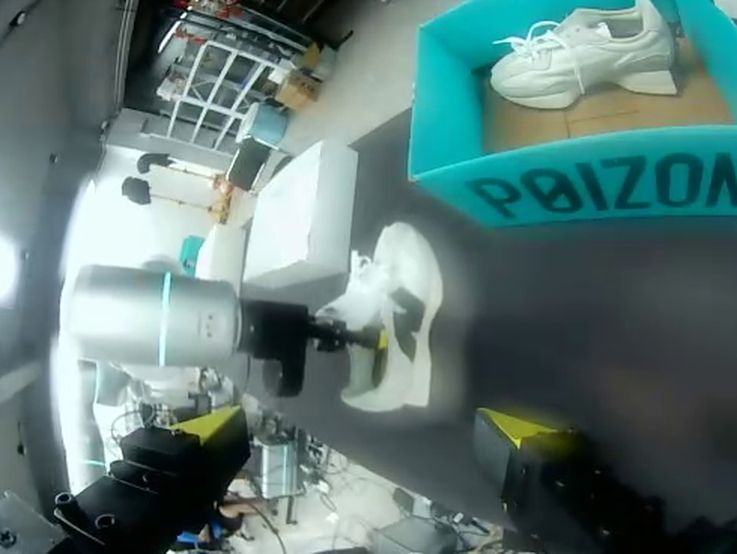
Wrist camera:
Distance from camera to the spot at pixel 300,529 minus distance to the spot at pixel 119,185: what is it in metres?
Roughly -1.6 m.

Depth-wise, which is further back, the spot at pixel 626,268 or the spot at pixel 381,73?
The spot at pixel 381,73.

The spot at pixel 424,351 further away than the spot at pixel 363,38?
No.

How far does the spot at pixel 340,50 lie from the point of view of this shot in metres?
Roughly 2.9 m.

